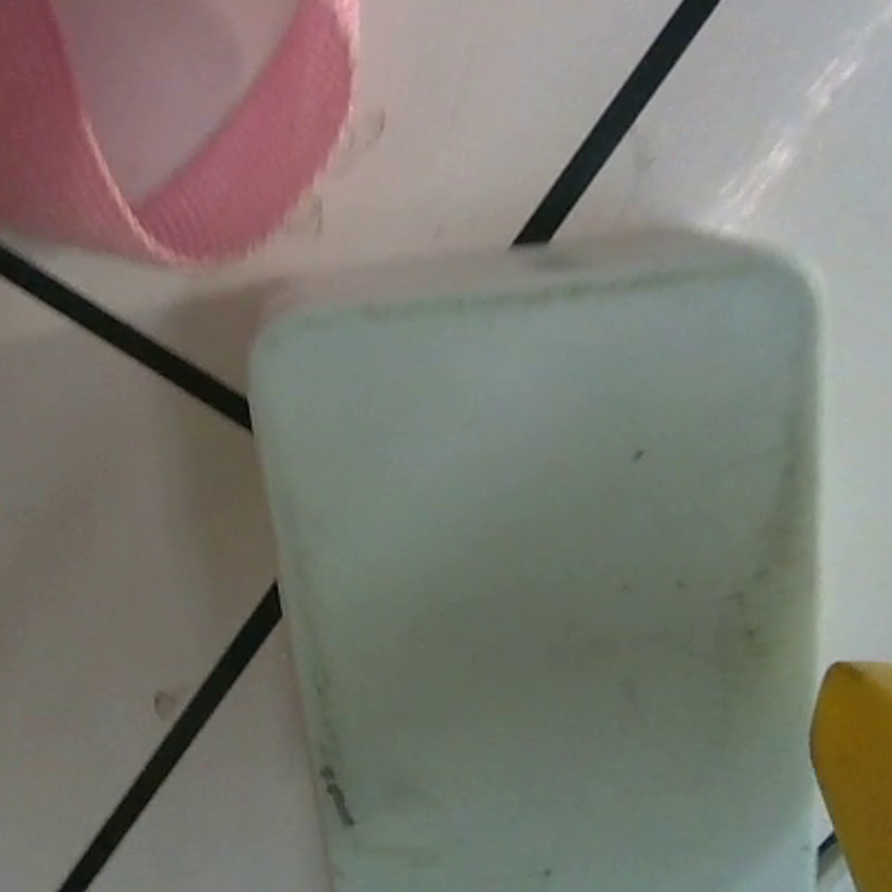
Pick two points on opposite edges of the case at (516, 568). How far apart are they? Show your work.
Physical span ≈ 6.4 cm
Edges: (279, 568), (820, 568)
Apparent span = 820 − 279 = 541 px
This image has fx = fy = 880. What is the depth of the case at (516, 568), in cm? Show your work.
Depth = focal length × physical span ÷ apparent span = 880 × 6.4 ÷ 541 = 10.4 cm
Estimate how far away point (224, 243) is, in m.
0.108
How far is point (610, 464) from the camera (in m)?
0.098
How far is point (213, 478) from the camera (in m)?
0.122
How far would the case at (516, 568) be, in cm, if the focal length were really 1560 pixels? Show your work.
Depth = focal length × physical span ÷ apparent span = 1560 × 6.4 ÷ 541 = 18.5 cm
